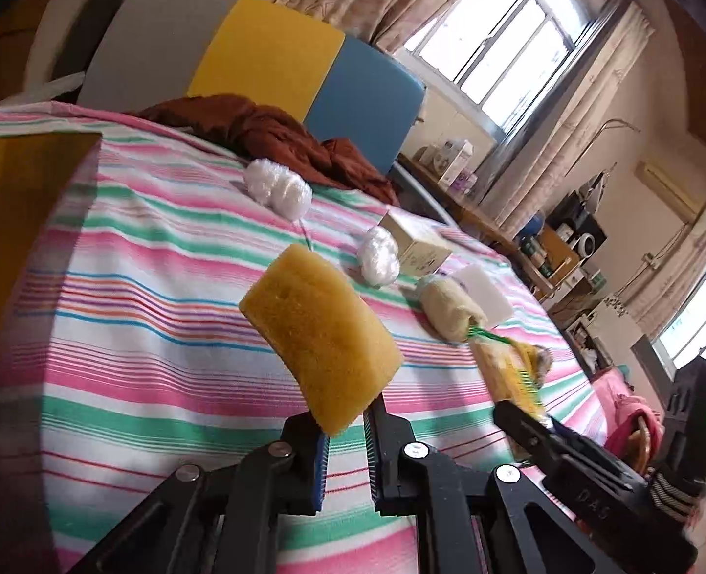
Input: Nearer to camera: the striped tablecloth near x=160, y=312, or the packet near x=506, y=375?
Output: striped tablecloth
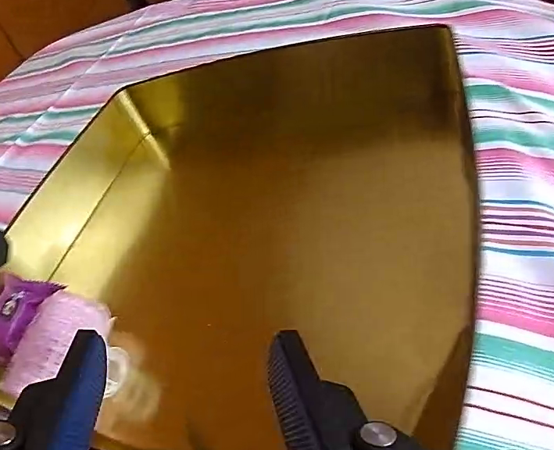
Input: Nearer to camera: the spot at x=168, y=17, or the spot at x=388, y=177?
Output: spot at x=388, y=177
